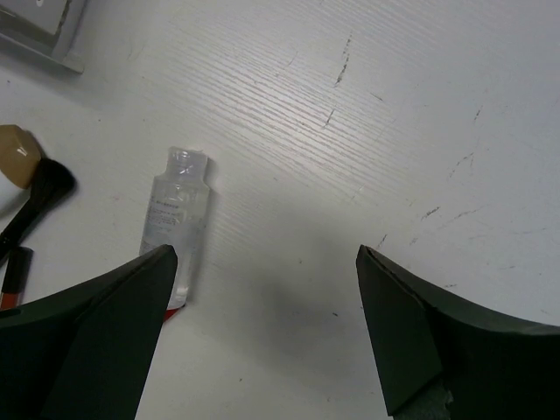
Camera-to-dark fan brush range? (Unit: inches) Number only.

10.6

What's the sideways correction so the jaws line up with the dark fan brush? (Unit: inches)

6.9 left

